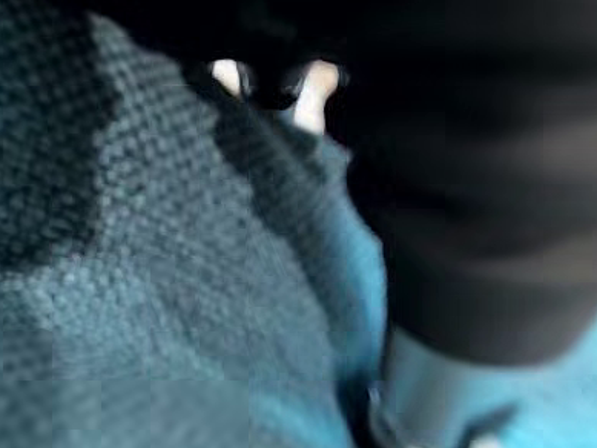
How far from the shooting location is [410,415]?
97 mm

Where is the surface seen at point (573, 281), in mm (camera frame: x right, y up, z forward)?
(36, -8, 67)

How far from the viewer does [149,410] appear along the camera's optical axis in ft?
0.295

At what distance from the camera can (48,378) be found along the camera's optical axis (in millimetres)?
86

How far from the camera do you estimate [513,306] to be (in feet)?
0.233

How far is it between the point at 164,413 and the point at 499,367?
63mm

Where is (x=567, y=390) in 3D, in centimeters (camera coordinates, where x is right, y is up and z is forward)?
(7.0, -4.4, 12.8)

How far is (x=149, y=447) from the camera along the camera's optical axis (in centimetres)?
8.6

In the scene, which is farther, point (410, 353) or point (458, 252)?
point (410, 353)

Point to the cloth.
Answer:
(435,411)

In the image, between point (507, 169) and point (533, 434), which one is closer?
point (507, 169)

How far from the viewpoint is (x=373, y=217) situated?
0.073 metres

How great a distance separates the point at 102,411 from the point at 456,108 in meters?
0.079

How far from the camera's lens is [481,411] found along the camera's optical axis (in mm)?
95

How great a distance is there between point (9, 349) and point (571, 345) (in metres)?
0.099

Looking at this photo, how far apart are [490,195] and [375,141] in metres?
0.016

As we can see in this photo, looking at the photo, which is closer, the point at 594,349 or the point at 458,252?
the point at 458,252

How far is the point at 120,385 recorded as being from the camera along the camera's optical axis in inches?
3.55
